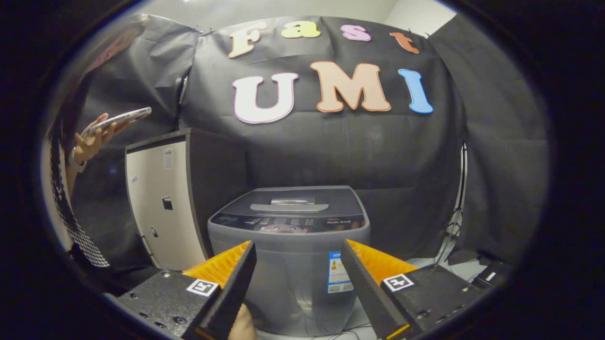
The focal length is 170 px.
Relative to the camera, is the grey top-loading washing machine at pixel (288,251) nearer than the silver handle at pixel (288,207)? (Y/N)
Y
